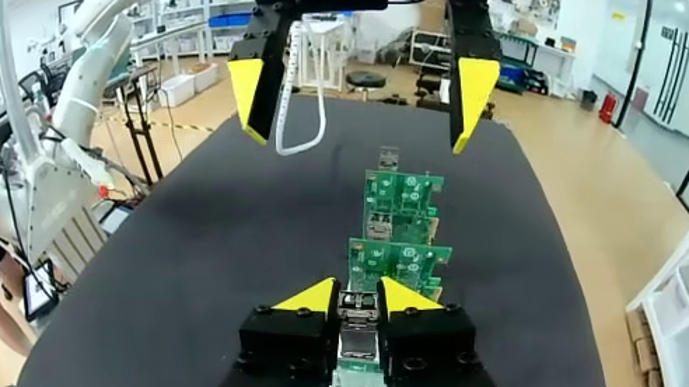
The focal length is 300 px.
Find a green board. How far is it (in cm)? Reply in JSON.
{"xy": [374, 260], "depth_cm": 19.1}
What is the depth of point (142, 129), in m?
1.240
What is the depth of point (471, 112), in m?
0.108
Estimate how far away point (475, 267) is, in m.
0.350
